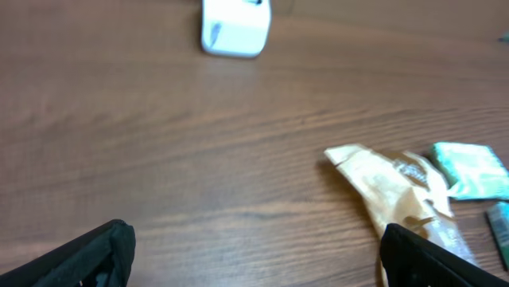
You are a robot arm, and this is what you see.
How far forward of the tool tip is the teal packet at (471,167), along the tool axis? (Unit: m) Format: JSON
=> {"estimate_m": 0.203}
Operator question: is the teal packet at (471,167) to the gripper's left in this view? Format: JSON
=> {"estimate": false}
